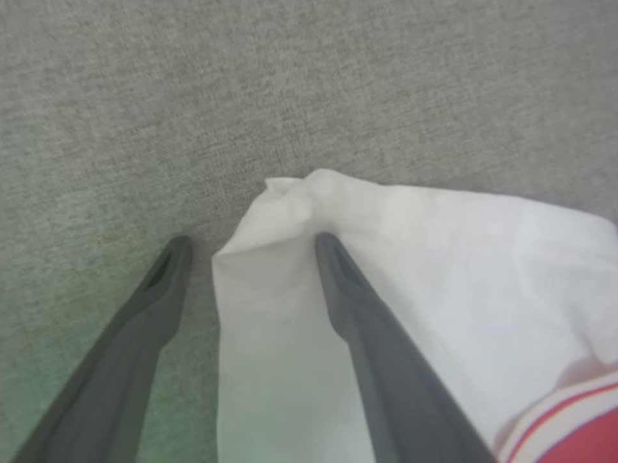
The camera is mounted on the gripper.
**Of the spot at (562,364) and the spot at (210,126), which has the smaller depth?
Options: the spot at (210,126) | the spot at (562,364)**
the spot at (210,126)

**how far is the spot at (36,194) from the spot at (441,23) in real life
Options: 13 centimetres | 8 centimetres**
13 centimetres

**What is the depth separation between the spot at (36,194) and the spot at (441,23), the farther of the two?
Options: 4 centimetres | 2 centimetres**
2 centimetres

